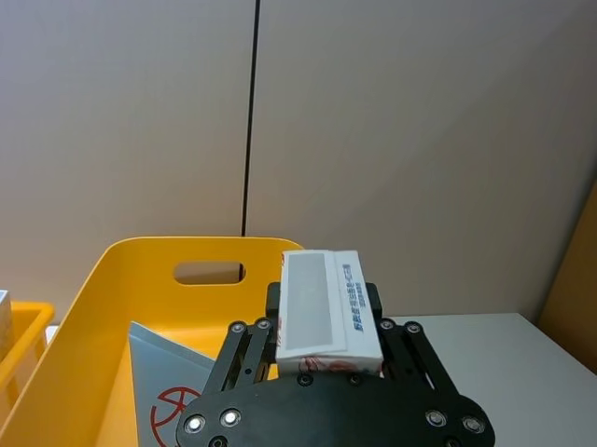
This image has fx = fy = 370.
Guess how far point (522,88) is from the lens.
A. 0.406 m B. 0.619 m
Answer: A. 0.406 m
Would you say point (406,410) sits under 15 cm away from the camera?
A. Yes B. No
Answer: A. Yes
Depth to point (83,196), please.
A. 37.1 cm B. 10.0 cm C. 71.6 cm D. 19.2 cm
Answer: A. 37.1 cm
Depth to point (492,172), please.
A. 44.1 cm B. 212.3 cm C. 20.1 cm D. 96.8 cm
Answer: A. 44.1 cm
